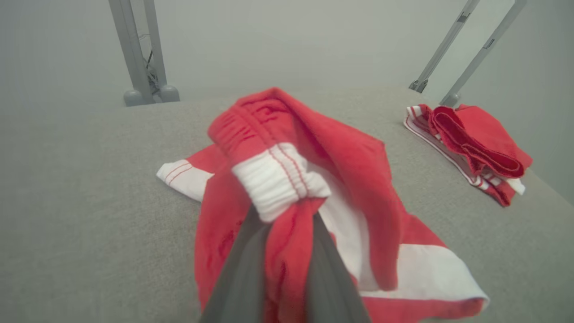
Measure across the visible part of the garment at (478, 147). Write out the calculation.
Real size ≈ 15.9 cm
Edge pixels: (435, 109), (525, 188)
Size in the image = sqrt((525 - 435)^2 + (188 - 109)^2) = 120 px
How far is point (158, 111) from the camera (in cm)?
25.7
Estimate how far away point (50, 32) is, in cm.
34.2
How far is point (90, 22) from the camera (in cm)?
36.0
